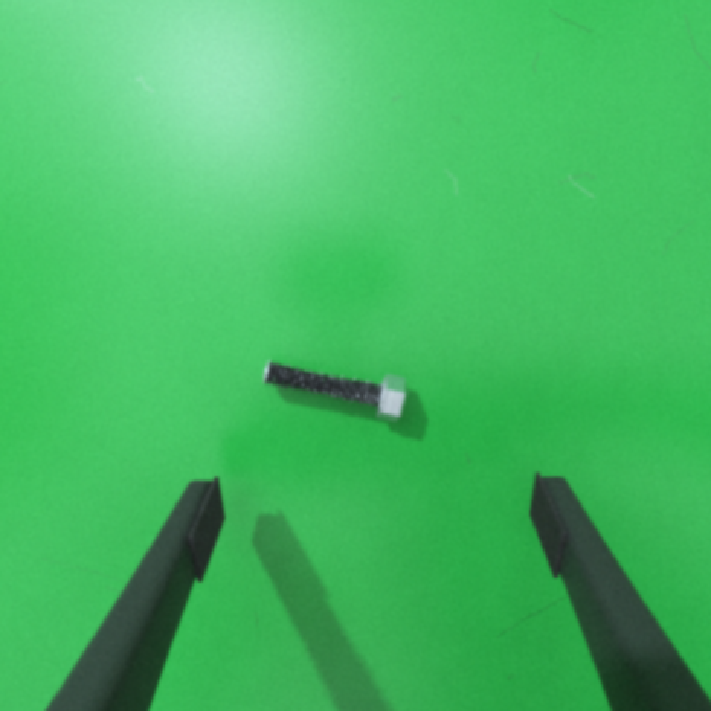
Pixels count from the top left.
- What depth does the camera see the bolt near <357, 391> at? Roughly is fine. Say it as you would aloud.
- twelve centimetres
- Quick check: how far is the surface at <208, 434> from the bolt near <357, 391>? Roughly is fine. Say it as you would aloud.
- four centimetres
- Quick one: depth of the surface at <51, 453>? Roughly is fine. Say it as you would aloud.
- thirteen centimetres
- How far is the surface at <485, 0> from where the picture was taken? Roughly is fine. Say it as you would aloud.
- eleven centimetres
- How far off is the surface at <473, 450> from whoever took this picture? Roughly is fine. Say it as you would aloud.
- thirteen centimetres
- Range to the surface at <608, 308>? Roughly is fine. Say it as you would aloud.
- thirteen centimetres
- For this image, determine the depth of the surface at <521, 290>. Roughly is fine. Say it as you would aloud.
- twelve centimetres
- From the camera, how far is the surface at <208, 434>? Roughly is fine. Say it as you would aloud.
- thirteen centimetres
